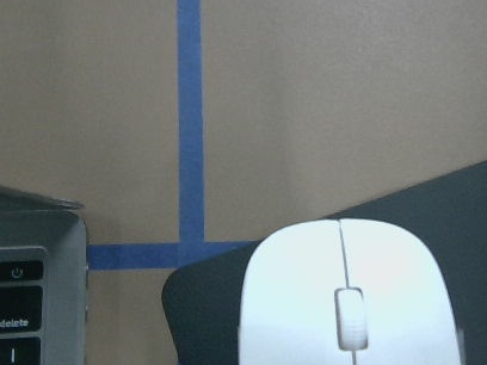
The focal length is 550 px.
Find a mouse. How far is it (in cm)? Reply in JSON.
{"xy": [351, 362], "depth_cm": 12.8}
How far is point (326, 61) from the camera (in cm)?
24.9
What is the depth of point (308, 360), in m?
0.13
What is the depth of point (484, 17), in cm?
26.5
